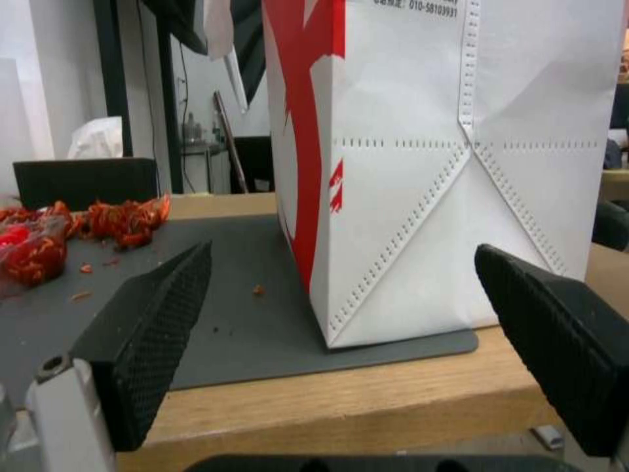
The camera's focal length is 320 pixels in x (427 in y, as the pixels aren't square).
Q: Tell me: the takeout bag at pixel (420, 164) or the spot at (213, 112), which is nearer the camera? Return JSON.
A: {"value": "takeout bag at pixel (420, 164)"}
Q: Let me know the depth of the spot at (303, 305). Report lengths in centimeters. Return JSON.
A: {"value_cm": 26.1}
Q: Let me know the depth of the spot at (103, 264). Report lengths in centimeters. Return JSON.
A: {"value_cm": 36.4}
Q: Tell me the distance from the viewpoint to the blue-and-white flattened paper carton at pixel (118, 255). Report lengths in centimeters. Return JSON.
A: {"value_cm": null}
